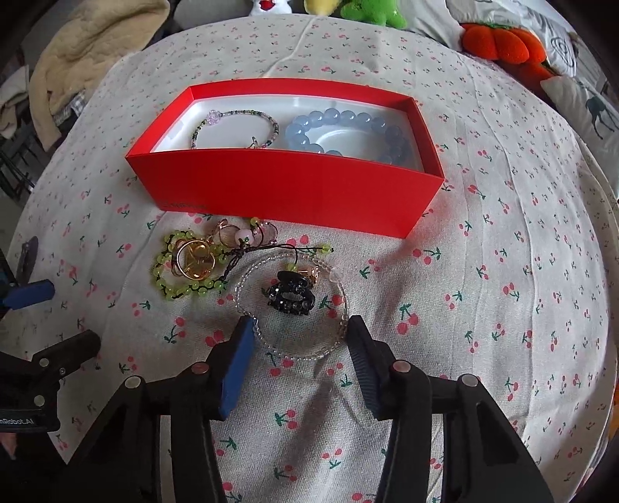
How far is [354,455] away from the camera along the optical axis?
3.39 inches

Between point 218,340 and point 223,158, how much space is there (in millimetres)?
95

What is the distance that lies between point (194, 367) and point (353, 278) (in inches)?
3.85

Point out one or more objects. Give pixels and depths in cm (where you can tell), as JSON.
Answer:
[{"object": "black hair clip", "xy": [291, 298], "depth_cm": 12.2}, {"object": "clear bead bracelet", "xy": [297, 350]}, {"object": "cherry cloth", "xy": [484, 310], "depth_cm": 11.9}, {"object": "blue bead bracelet", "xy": [341, 130]}, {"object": "red box", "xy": [286, 185], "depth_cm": 11.9}]

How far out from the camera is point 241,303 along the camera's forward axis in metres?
0.13

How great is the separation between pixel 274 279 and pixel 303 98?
13.3 cm

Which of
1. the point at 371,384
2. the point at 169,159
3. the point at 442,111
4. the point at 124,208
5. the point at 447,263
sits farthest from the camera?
the point at 442,111

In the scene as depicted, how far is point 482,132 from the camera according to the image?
7.49 inches

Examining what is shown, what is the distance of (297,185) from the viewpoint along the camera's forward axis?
0.12m

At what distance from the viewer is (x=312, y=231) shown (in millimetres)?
148

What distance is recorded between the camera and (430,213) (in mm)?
149

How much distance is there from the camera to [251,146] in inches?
5.04

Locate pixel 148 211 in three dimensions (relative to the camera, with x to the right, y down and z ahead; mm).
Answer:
(-121, -39, 155)

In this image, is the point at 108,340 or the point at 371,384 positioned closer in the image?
the point at 371,384

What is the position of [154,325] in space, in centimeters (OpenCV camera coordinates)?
(-9.0, 3.8, 12.0)

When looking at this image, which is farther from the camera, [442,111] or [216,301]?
[442,111]

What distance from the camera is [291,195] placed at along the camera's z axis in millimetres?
126

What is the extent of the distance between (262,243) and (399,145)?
0.10 m
